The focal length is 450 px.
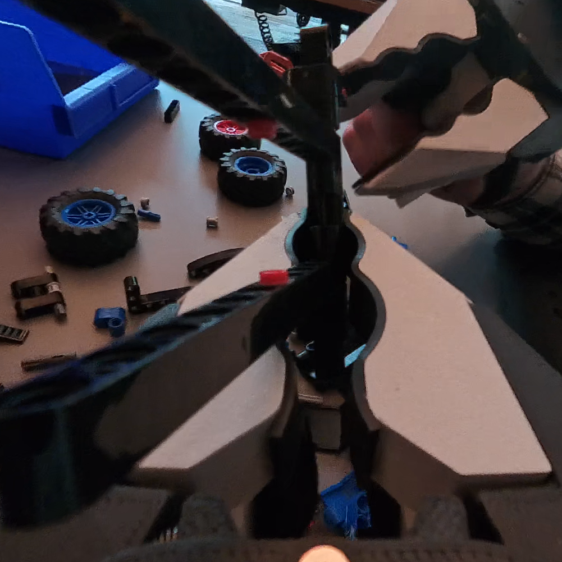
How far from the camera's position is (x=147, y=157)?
0.40m

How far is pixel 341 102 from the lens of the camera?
0.19 meters

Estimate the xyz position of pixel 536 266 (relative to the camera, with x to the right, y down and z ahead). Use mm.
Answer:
(196, -13, 324)

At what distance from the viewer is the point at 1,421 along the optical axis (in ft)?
0.15

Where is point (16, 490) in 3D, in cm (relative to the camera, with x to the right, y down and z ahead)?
(-2.5, 2.0, 4.7)

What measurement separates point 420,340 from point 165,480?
0.05 meters

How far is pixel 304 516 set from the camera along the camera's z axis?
0.638 feet

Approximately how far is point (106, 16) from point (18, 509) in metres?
0.05

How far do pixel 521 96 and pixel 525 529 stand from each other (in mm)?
177

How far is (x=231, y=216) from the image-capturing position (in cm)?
35.4

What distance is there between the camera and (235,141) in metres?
0.40

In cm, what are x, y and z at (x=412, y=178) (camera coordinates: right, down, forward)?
(4.6, -3.6, 15.0)

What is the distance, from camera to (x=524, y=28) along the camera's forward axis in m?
0.18

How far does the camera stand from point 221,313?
0.08 meters

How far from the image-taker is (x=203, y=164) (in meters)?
0.41
